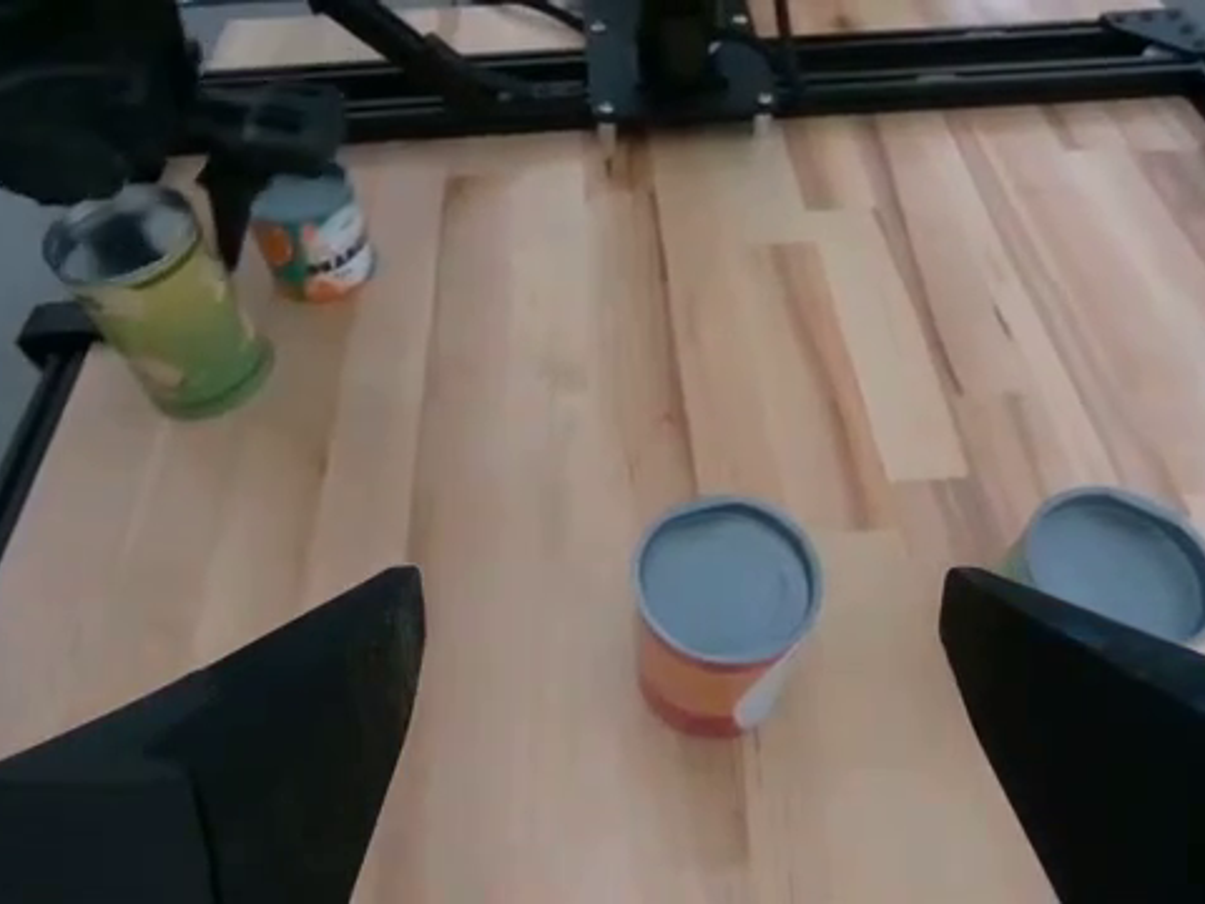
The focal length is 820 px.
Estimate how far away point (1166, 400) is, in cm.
42.6
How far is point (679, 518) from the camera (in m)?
0.29
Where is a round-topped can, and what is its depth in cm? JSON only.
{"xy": [310, 229], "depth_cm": 44.7}
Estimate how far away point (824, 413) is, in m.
0.42
